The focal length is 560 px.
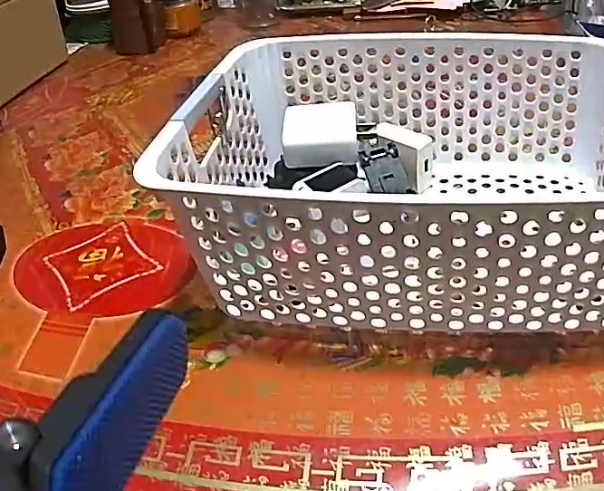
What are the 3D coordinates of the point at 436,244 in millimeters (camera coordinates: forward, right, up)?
(269, 66, 0)

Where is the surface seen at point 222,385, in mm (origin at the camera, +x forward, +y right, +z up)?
(345, -52, -89)

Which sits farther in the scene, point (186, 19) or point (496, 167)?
point (186, 19)

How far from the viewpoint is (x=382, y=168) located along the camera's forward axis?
16.30 inches

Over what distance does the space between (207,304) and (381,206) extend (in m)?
0.19

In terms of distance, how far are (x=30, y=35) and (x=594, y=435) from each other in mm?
879

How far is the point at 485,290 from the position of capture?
0.29 meters

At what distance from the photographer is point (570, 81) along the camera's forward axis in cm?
38.8

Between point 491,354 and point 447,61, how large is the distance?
230 mm

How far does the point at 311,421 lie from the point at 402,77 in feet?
0.90

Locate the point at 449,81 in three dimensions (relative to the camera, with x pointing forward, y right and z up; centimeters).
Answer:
(41.9, 11.6, 13.1)

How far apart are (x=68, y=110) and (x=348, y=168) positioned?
0.48 m

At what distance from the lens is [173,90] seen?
69.9 centimetres

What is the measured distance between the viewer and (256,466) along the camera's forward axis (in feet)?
0.98

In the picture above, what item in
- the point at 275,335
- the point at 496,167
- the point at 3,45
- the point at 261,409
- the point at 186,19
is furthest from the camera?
the point at 186,19

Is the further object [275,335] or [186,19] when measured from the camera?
[186,19]

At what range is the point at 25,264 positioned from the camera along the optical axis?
1.521ft

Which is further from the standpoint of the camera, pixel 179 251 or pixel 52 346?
pixel 179 251

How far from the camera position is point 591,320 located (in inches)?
11.69

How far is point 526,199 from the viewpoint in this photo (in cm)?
23.8

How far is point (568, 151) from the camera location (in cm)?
42.4

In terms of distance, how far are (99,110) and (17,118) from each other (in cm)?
14.5

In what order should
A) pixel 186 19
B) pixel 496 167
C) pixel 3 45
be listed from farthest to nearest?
pixel 186 19 → pixel 3 45 → pixel 496 167
